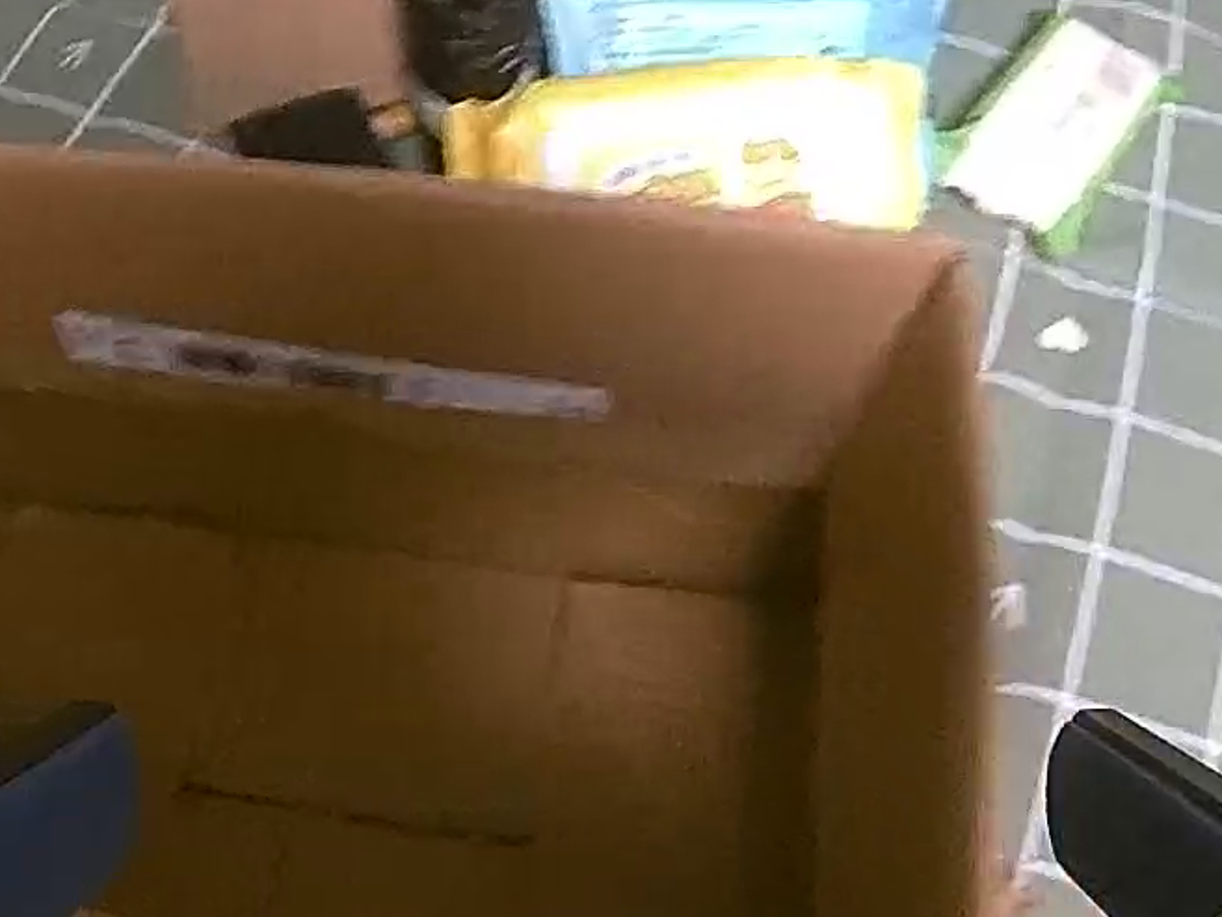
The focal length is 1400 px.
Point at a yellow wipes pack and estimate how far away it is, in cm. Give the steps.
Pixel: (798, 134)
Endpoints: (443, 133), (923, 146)
Size in the image = sqrt((923 - 443)**2 + (146 - 133)**2) = 480 px
True size ~ 14.5 cm
Distance from the camera = focal length * true size / size in the image = 1400 * 14.5 / 480 = 42.3 cm
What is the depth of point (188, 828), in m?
0.336
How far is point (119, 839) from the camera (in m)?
0.123
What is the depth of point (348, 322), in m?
0.279
